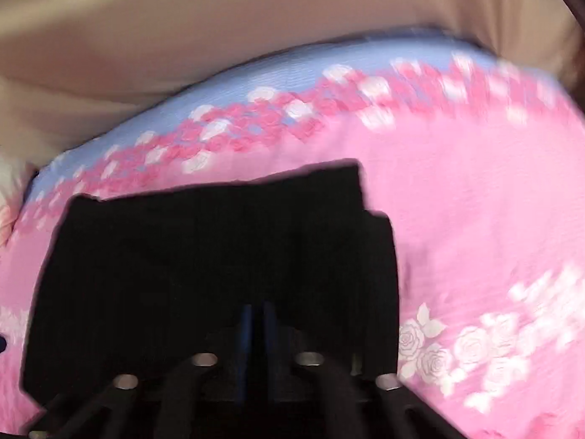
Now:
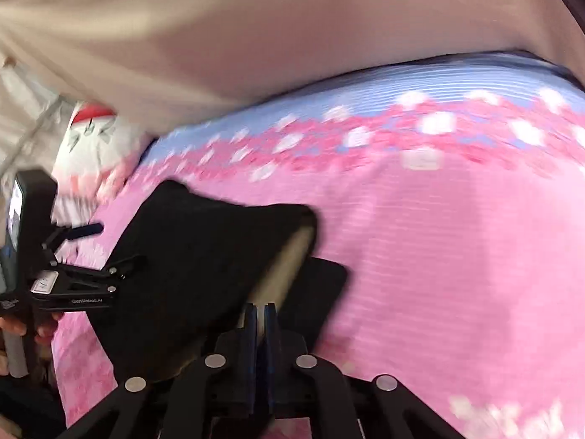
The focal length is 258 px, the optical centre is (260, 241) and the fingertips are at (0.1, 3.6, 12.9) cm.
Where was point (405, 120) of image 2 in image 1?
[339, 88]
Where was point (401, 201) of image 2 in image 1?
[378, 155]
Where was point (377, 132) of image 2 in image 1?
[316, 101]
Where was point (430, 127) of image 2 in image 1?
[368, 91]
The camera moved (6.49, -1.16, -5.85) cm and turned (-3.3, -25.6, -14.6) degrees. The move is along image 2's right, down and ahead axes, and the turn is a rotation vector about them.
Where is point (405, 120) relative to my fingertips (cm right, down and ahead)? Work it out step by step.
In image 1: (339, 88)
Lens distortion: noticeable, but triangulation still works here
With the camera's turn undone = (339, 88) rotated by (3.3, 25.6, 14.6) degrees = (566, 61)
Parallax in x = 566 - 405 = 161 px
Pixels from centre = 566 - 260 = 306 px
Depth = (focal length × move right - pixels from centre × move ahead) / parallax = (258 × 6.49 - 306 × (-5.85)) / 161 = (1674.42 - (-1790.1)) / 161 = 3464.52 / 161 = 21.5 cm
Right of the camera ≈ 15.0 cm
Down from the camera ≈ -12.5 cm
From the fingertips = (right, down, depth) - fingertips = (15.0, -12.5, 21.5) - (0.1, 3.6, 12.9) = (14.9, -16.1, 8.6) cm
Between the fingers? no
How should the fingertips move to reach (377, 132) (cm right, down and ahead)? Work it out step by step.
In image 1: (316, 101)
Lens distortion: noticeable, but triangulation still works here
With the camera's turn undone = (316, 101) rotated by (3.3, 25.6, 14.6) degrees = (518, 80)
Parallax in x = 518 - 377 = 141 px
Pixels from centre = 518 - 260 = 258 px
Depth = (focal length × move right - pixels from centre × move ahead) / parallax = (258 × 6.49 - 258 × (-5.85)) / 141 = (1674.42 - (-1509.3)) / 141 = 3183.72 / 141 = 22.6 cm
Right of the camera ≈ 11.9 cm
Down from the camera ≈ -11.1 cm
From the fingertips = (right, down, depth) - fingertips = (11.9, -11.1, 22.6) - (0.1, 3.6, 12.9) = (11.8, -14.7, 9.7) cm
Between the fingers? no
